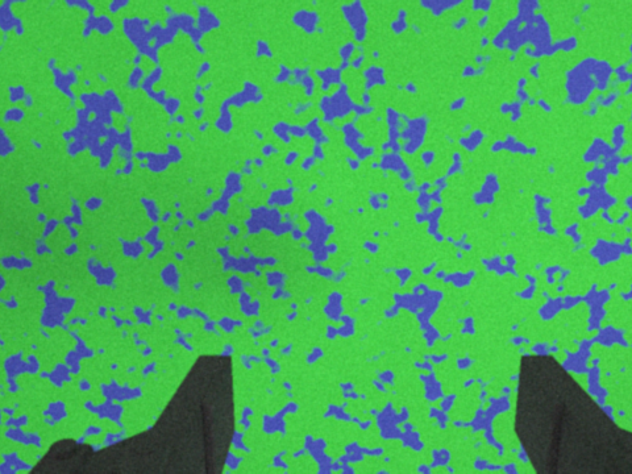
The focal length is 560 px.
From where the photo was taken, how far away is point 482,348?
0.779ft

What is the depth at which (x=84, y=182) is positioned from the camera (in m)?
0.23

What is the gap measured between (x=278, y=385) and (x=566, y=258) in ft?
0.44

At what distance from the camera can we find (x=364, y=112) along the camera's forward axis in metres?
0.21

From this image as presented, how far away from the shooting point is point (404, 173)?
0.22 m

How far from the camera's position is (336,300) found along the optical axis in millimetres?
235

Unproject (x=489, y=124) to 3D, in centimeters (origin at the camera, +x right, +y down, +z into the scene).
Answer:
(6.5, -4.3, 21.0)

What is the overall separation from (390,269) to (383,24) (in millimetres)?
94

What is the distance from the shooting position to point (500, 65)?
8.00 inches

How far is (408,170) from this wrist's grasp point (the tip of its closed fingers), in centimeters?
9.9

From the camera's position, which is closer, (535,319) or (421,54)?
(421,54)

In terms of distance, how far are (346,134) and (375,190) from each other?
24 mm

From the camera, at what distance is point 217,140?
0.22m

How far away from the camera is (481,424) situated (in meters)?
0.25

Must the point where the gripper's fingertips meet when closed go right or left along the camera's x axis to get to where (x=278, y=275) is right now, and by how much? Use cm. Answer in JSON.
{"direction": "left", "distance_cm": 3.1}

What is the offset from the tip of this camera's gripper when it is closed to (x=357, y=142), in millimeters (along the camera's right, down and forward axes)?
(0, -77, 69)

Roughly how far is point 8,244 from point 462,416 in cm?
20.6

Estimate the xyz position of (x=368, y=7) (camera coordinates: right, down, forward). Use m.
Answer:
(0.019, -0.082, 0.201)

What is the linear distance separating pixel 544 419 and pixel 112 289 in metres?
0.18

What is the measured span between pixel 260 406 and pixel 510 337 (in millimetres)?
113

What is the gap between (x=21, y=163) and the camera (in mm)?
227

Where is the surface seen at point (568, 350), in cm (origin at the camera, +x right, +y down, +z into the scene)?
(10.8, 4.9, 23.5)
